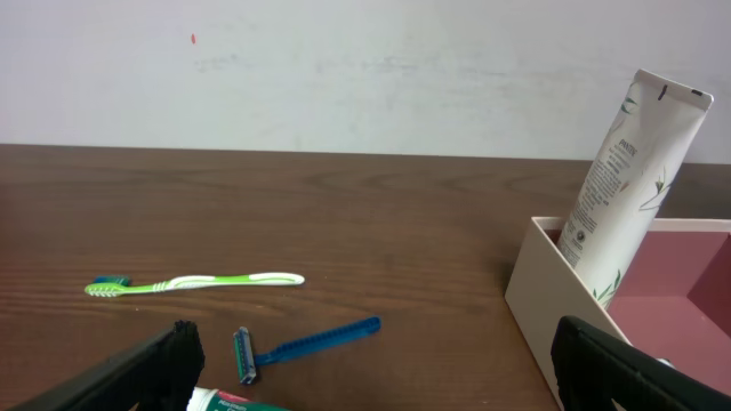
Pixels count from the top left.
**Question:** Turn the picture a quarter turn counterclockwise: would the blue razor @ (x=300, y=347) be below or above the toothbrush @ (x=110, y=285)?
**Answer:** above

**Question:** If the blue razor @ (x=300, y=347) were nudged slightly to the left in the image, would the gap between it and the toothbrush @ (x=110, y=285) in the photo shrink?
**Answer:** yes

